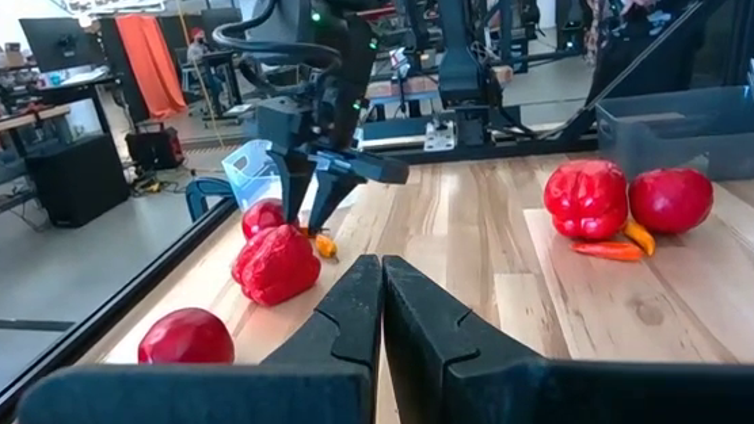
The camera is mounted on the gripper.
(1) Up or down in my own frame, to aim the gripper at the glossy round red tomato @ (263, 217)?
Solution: It's down in the gripper's frame.
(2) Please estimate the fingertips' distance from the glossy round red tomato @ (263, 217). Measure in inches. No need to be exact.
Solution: My estimate: 16 in.
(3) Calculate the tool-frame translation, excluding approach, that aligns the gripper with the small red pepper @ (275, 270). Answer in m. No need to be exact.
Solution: Shift 0.07 m left and 0.15 m down.
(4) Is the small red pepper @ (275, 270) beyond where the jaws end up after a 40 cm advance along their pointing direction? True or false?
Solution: False
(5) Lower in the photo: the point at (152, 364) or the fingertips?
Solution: In the photo, the point at (152, 364) appears lower than the fingertips.
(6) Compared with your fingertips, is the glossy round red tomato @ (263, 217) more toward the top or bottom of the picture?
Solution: The glossy round red tomato @ (263, 217) is nearer the top of the picture than the fingertips.
